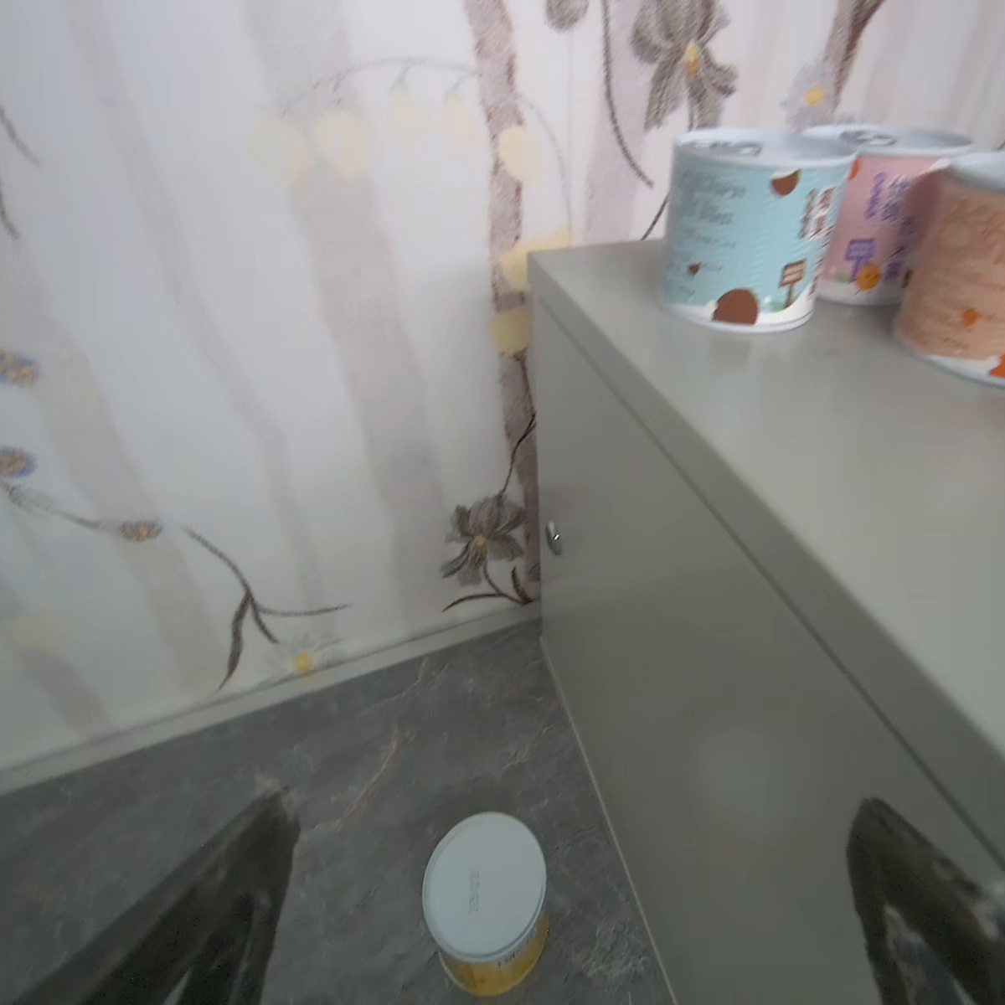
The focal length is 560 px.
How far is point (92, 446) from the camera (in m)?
0.382
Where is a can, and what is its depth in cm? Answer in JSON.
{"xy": [758, 186], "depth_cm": 21.5}
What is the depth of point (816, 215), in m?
0.224
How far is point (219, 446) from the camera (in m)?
0.417
